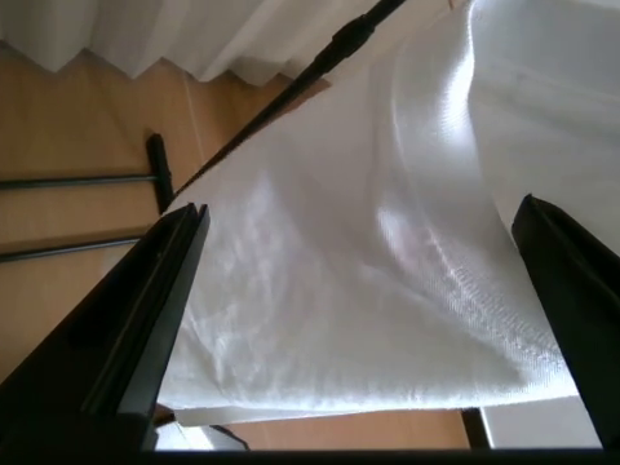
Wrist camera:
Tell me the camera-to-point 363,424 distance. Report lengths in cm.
About 133.5 centimetres from the camera.

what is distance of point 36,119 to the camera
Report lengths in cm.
Roughly 103.9 centimetres from the viewpoint.

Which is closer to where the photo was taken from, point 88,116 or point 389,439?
Point 88,116 is the nearer one.

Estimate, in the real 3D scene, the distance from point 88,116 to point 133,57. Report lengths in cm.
I get 19.4 centimetres.

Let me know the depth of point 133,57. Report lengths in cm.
The camera is 110.3 centimetres from point 133,57.

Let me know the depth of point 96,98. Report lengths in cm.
It's about 113.5 centimetres away.

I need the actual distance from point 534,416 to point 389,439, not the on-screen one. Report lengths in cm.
I'd say 48.6 centimetres.

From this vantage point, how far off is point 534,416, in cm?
I'd say 134.5 centimetres.

